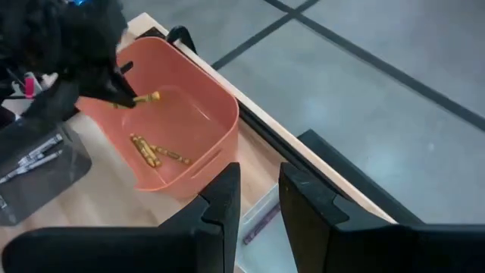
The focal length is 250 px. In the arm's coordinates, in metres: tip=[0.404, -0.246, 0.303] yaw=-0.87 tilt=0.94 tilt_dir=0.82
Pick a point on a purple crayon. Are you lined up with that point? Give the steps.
Purple crayon: at (264, 221)
Going straight down, the gripper lands at: (283, 256)
Offset right in the picture ≈ -0.025 m
Offset up in the picture ≈ 0.048 m
Picture right, in the arm's axes = (cos(yaw), sin(yaw)) = (cos(-0.87), sin(-0.87)) = (0.645, -0.764)
Picture up, in the arm's axes = (-sin(yaw), cos(yaw)) = (0.764, 0.645)
Move = offset right × picture right + offset up × picture up = -0.025 × (0.645, -0.764) + 0.048 × (0.764, 0.645) = (0.021, 0.050) m
Goal = tip + move = (0.404, -0.246) + (0.021, 0.050) = (0.425, -0.196) m
Distance to move = √(0.021² + 0.050²) = 0.054 m
Lined up (within 0.02 m)? 0.054 ≥ 0.02, so no
